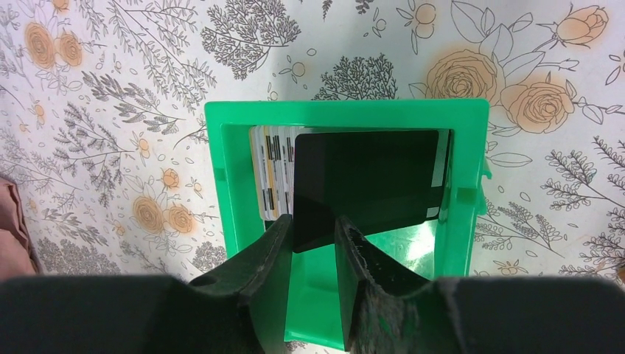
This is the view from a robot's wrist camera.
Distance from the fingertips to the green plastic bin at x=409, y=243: 96 mm.
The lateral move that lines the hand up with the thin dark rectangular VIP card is 26 mm to the right.
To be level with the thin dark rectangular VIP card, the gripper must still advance 15 mm.
